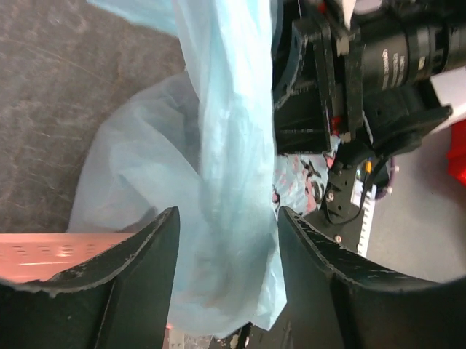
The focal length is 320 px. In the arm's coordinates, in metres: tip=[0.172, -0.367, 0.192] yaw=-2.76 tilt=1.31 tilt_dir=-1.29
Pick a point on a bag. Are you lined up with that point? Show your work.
Bag: pixel (225, 131)
Going straight down, the gripper lands at: (228, 214)
Error right in the image ≈ -0.014 m
Error up in the image ≈ 0.023 m
Image right, in the arm's axes = (cos(yaw), sin(yaw)) = (cos(-2.76), sin(-2.76)) = (-0.928, -0.372)
Image up, in the arm's axes = (-sin(yaw), cos(yaw)) = (0.372, -0.928)
Move = error right × image right + error up × image up = -0.014 × (-0.928, -0.372) + 0.023 × (0.372, -0.928) = (0.022, -0.016) m
New position = tip + move = (0.172, -0.367) + (0.022, -0.016) = (0.194, -0.383) m
Length of the move = √(0.022² + (-0.016)²) = 0.027 m
Lined up (within 0.02 m)? 0.027 ≥ 0.02, so no
